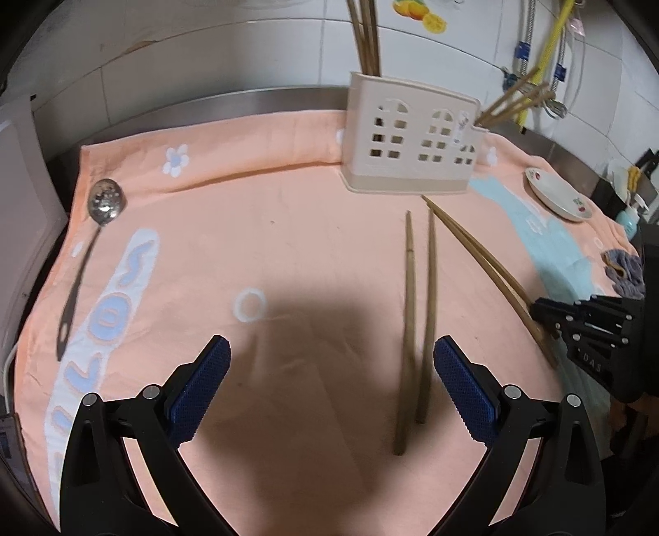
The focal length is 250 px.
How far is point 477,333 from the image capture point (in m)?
0.17

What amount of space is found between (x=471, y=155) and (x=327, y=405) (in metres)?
0.34

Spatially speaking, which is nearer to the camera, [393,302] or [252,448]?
[252,448]

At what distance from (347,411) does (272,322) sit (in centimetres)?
8.0

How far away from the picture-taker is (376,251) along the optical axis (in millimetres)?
229

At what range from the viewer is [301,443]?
11.9cm

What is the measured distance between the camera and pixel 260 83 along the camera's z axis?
0.27m

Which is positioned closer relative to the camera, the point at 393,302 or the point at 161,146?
the point at 393,302

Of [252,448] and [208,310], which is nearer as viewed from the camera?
[252,448]

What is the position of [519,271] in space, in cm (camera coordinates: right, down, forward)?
(21.0, 0.6, 22.8)

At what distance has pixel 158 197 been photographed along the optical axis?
0.908 feet

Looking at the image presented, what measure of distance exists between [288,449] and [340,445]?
0.03 m

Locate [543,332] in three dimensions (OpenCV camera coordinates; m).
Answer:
(0.201, 0.062, 0.172)

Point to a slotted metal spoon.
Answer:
(105, 204)

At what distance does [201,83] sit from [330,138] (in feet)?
0.67

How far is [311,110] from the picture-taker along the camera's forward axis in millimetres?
294

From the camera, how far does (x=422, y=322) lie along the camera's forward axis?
180 mm

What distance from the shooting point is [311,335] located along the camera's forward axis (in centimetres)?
16.8
